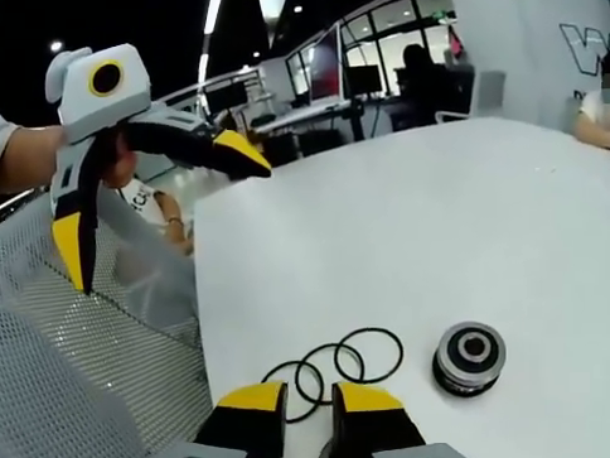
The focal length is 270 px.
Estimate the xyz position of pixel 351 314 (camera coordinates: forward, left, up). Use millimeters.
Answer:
(188, -34, -63)

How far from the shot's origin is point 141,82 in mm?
161

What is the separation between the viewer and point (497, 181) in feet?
1.081

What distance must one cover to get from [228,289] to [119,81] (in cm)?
21.5

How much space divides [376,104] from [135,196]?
6.144 ft

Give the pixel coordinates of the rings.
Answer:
(333, 370)

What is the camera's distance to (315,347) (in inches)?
6.61

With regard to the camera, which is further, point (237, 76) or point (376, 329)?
point (237, 76)

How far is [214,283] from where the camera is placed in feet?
0.871

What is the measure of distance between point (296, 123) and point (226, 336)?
25.23 inches

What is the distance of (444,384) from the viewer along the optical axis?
0.113m

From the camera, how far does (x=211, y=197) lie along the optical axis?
57.1 centimetres

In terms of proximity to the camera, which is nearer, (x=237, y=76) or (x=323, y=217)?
(x=323, y=217)

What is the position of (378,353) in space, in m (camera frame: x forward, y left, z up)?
(0.151, -0.047, -0.078)

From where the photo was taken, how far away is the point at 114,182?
0.665 feet

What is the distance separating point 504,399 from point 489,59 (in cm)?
260.9

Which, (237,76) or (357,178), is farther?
(237,76)

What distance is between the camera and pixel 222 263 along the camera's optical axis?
29.9 cm
